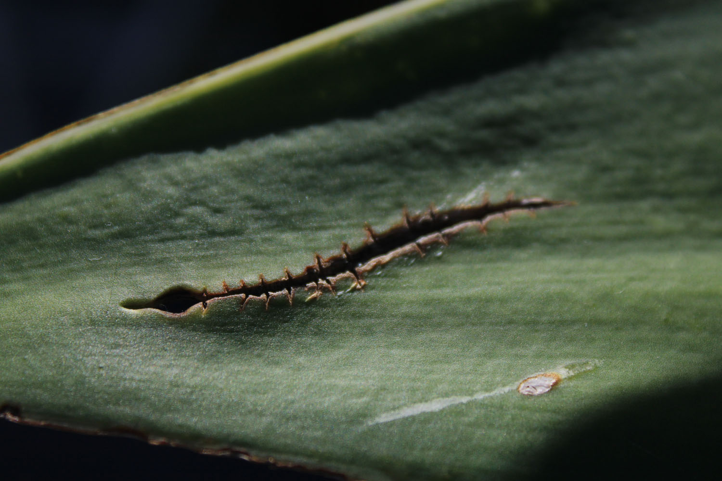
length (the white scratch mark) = 1in
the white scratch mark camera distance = 3in
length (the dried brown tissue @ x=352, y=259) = 2in
